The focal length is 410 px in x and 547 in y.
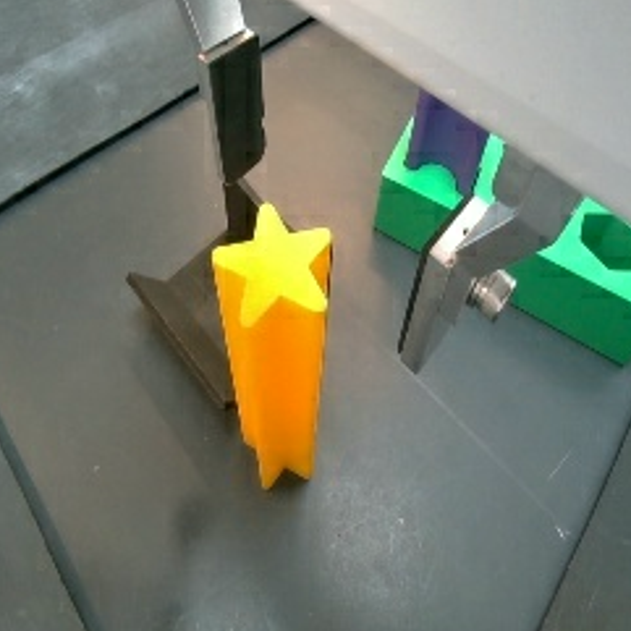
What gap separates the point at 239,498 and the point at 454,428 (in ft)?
0.533

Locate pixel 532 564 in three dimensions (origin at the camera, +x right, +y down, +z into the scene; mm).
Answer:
(142, 122, 269)

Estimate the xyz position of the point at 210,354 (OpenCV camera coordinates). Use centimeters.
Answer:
(-7.9, 2.2, 30.6)

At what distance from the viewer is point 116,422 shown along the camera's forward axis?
0.298 m

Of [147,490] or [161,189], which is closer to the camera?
[147,490]

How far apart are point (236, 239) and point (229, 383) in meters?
0.122

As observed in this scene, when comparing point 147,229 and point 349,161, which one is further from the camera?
point 349,161

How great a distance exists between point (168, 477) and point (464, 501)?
20.7cm

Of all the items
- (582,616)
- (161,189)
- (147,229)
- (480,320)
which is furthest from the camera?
(161,189)

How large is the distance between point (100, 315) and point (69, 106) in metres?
0.194

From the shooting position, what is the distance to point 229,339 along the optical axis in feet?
0.678

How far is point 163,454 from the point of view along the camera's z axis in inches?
11.38

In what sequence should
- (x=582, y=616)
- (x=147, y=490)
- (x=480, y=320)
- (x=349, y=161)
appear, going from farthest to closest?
1. (x=349, y=161)
2. (x=480, y=320)
3. (x=147, y=490)
4. (x=582, y=616)

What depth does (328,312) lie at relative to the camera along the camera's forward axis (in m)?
0.356

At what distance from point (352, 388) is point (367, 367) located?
20 mm

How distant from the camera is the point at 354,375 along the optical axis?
32.5 cm

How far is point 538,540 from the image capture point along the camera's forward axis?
275 millimetres

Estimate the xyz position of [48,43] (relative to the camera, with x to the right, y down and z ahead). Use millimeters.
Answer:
(-273, -209, 406)

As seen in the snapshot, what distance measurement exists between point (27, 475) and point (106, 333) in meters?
0.095

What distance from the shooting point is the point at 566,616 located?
0.243m

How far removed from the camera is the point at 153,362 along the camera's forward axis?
0.321 m

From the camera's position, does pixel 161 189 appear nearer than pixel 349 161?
Yes

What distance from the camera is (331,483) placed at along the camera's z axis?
286 millimetres
